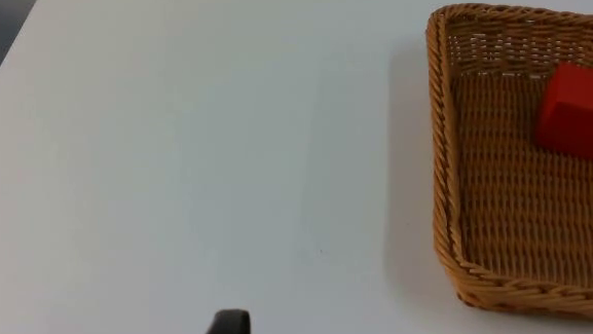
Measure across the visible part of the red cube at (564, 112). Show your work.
True size ≈ 7.1 cm
Opposite edges: (564, 63), (564, 152)
Apparent size = 152 - 63 = 89 px
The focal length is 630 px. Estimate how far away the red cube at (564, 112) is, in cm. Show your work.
Distance = focal length × true size / apparent size = 630 × 7.1 / 89 = 50.3 cm
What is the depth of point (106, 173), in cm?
50.9
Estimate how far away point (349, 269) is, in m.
0.455
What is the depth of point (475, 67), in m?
0.579
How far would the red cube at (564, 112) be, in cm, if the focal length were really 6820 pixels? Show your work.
Distance = focal length × true size / apparent size = 6820 × 7.1 / 89 = 544.1 cm
